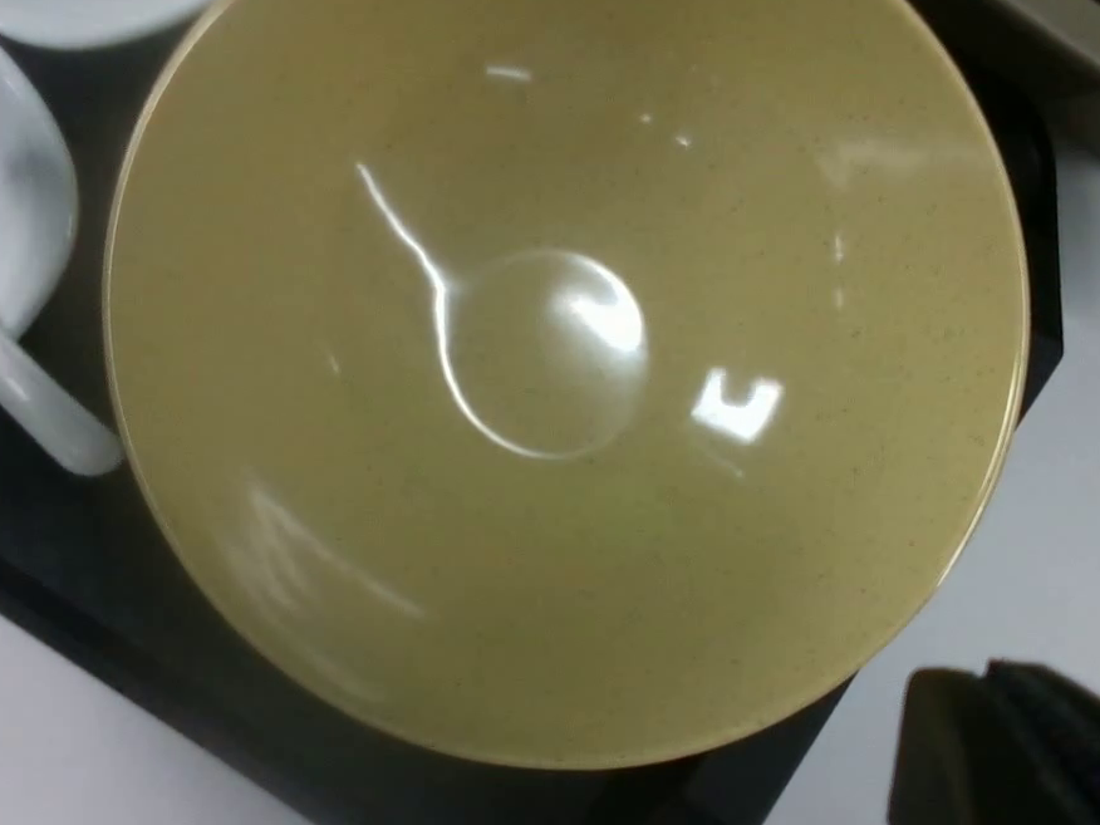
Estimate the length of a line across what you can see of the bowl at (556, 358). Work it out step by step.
Real size ≈ 21.8 cm
Edge pixels: (112, 376), (1022, 376)
Apparent size = 1022 - 112 = 910 px
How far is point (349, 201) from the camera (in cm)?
32.0
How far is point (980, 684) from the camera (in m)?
0.104
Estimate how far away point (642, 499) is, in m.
0.336
